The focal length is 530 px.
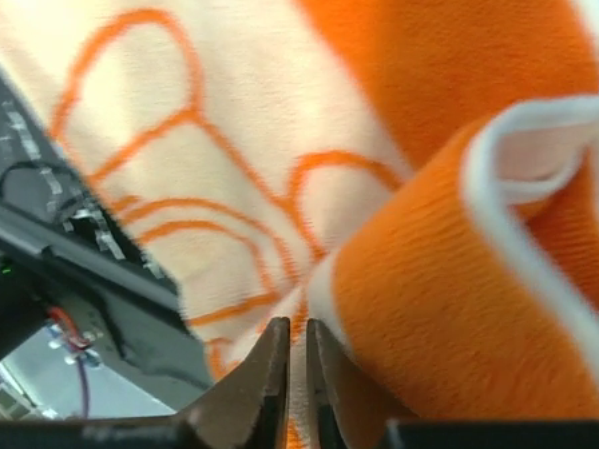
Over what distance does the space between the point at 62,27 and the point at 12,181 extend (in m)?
0.207

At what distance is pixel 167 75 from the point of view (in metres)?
0.162

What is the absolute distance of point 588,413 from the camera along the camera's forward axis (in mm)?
109

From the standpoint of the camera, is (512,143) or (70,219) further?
(70,219)

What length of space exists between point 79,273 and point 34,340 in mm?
265

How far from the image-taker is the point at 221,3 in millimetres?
139

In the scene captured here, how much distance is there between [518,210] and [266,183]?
0.078m

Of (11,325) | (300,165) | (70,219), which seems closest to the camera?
(300,165)

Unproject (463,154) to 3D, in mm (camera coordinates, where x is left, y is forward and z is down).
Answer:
(-34, 108, -14)

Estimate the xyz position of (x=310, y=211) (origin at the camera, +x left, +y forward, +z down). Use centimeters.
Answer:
(-0.4, 16.0, -0.4)

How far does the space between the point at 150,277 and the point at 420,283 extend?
22.5 cm

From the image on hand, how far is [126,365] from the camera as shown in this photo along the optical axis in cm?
42.0

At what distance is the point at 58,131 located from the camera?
202 millimetres

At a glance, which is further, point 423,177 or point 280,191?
point 280,191

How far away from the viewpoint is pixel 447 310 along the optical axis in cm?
11.6

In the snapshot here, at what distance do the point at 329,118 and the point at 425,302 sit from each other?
55 millimetres

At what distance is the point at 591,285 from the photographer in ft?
0.382

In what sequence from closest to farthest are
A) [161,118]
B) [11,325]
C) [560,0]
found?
[560,0] < [161,118] < [11,325]

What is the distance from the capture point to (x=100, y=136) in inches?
7.62

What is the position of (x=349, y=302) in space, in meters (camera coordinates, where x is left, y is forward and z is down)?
(-0.013, 0.130, 0.020)

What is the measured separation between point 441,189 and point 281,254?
0.079 m

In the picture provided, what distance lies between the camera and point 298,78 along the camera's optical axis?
14.0cm

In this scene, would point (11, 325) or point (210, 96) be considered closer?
point (210, 96)
